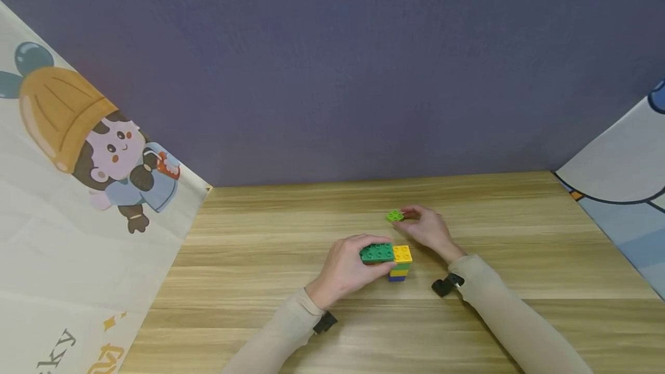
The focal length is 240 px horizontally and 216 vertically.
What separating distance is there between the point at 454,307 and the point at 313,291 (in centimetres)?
28.7

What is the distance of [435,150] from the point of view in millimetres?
782

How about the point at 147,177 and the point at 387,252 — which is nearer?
the point at 387,252

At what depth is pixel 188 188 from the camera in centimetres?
68.5

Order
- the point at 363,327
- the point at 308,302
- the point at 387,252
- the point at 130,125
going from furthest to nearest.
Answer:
the point at 130,125 → the point at 363,327 → the point at 387,252 → the point at 308,302

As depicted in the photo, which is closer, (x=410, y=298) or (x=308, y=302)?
(x=308, y=302)

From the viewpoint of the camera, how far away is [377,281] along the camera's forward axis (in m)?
0.527

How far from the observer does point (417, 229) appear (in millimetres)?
518

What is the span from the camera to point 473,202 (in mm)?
626

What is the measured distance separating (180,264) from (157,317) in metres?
0.124

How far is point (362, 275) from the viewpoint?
14.99 inches

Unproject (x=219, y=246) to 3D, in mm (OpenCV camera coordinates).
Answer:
(-278, 166, 613)

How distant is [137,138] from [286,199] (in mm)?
380

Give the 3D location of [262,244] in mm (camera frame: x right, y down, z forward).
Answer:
(-167, 159, 607)

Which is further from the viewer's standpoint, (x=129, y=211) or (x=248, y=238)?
(x=248, y=238)

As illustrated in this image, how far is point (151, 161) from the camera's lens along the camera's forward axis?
571 millimetres

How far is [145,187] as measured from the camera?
1.775 feet

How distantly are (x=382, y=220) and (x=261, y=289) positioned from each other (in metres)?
0.331

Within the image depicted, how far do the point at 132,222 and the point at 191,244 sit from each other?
0.520 feet

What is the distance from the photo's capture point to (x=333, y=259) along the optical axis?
1.294 feet

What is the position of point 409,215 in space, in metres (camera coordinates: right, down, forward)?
(0.199, 0.077, 0.605)

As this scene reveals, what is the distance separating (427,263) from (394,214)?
0.142m

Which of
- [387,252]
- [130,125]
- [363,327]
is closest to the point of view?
[387,252]
